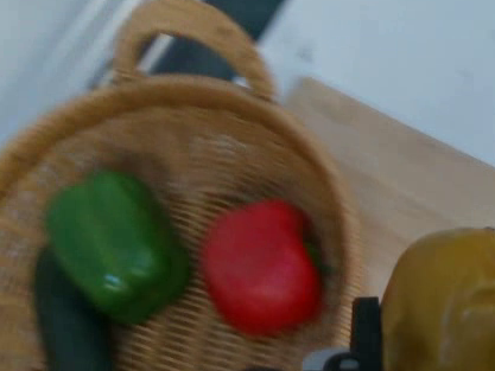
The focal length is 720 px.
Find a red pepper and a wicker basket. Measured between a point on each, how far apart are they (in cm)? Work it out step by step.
Red pepper: at (260, 264), depth ~ 39.2 cm
Wicker basket: at (188, 25), depth ~ 41.3 cm
Offset across the image ~ 14.3 cm
Depth offset = 41.3 - 39.2 = 2.1 cm
Straight-line distance = sqrt(offset across the image**2 + depth offset**2) = sqrt(14.3**2 + 2.1**2) = 14.5 cm
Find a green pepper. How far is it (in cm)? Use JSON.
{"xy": [116, 243], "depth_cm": 43.4}
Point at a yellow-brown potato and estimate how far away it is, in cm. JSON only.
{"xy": [489, 334], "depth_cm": 14.9}
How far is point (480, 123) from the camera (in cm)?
49.2
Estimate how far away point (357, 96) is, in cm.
52.3
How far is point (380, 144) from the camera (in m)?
0.491
